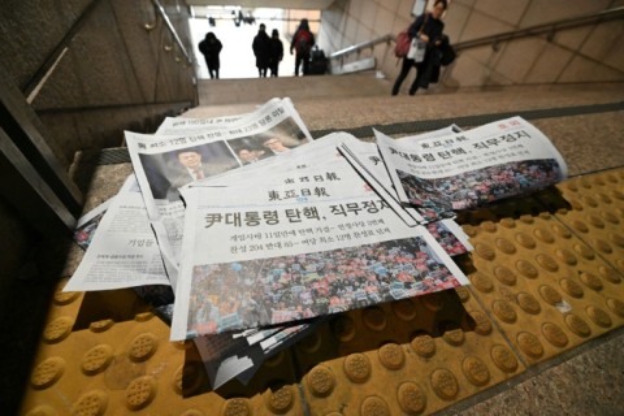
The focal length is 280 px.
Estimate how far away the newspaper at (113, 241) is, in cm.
48.0
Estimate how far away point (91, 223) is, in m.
0.539
